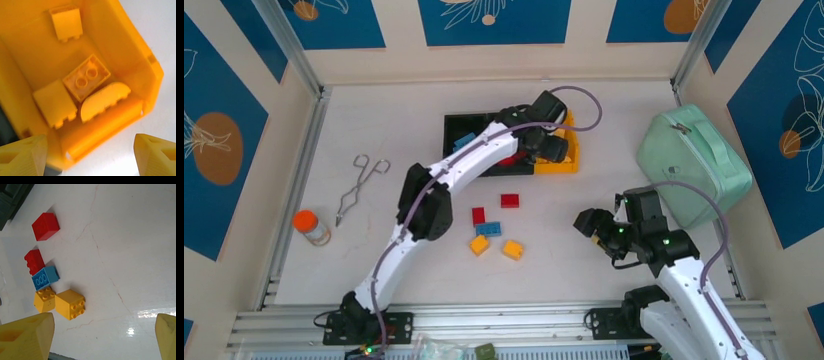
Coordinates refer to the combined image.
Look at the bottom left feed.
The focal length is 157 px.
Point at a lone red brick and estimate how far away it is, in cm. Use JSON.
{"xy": [45, 226], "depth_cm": 25.1}
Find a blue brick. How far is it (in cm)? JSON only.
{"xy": [45, 277], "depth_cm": 29.7}
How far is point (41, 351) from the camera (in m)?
0.077
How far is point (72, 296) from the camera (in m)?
0.259
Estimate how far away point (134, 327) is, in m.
0.205
